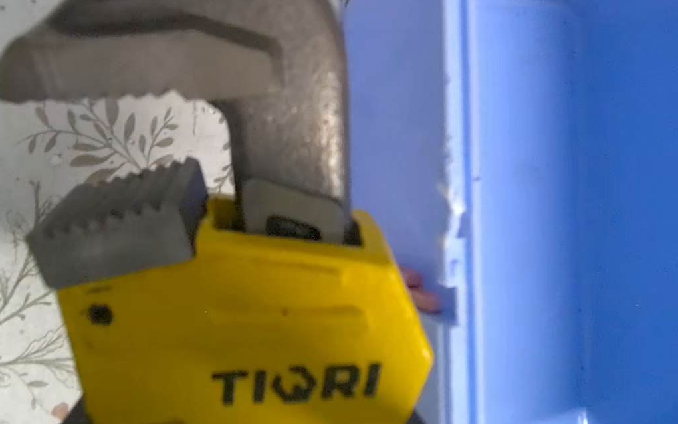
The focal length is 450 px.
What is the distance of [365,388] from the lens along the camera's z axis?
81 mm

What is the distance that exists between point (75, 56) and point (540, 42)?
234mm

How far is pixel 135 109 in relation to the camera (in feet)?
0.49

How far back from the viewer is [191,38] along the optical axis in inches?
2.30

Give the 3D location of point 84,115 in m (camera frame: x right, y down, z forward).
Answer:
(-0.090, -0.031, 0.141)

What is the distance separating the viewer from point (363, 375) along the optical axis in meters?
0.08

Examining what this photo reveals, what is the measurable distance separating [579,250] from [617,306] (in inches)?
1.07

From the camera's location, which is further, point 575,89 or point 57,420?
point 575,89

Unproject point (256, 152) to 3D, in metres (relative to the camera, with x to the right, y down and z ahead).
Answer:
(-0.013, -0.009, 0.068)

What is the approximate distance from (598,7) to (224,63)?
234 millimetres

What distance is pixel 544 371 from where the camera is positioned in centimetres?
26.6

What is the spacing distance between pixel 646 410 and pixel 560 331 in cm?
4.2

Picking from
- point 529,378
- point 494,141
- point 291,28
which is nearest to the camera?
point 291,28

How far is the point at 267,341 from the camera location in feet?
0.24

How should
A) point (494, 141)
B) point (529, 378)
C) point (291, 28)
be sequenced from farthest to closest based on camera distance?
1. point (529, 378)
2. point (494, 141)
3. point (291, 28)

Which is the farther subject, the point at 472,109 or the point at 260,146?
the point at 472,109

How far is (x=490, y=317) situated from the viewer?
246 millimetres

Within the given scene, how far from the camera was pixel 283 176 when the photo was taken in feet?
0.23

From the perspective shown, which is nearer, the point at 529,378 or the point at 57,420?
the point at 57,420

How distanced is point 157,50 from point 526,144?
218 millimetres

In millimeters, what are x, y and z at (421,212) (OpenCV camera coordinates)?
(23, -1, 144)

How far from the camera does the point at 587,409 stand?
282mm
